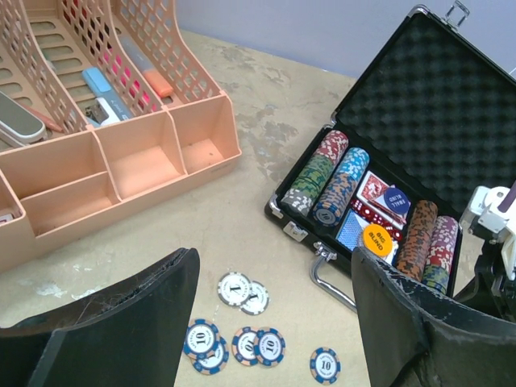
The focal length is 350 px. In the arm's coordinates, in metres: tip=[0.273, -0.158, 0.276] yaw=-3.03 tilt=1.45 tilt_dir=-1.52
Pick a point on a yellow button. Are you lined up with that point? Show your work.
Yellow button: pixel (378, 243)
Spot straight below the gripper: (175, 358)
Offset right in the picture ≈ 0.241 m
Offset up in the picture ≈ 0.158 m
Picture right, in the arm's axes = (cos(yaw), sin(yaw)) = (cos(-3.03), sin(-3.03)) = (-0.994, -0.111)
Picture up, in the arm's axes = (-sin(yaw), cos(yaw)) = (0.111, -0.994)
Move = offset right × picture right + offset up × picture up = 0.241 × (-0.994, -0.111) + 0.158 × (0.111, -0.994) = (-0.222, -0.184) m
New position = tip + move = (0.273, -0.158) + (-0.222, -0.184) = (0.051, -0.342) m
Length of the move = √((-0.222)² + (-0.184)²) = 0.288 m
Lined up (within 0.02 m)? 0.288 ≥ 0.02, so no
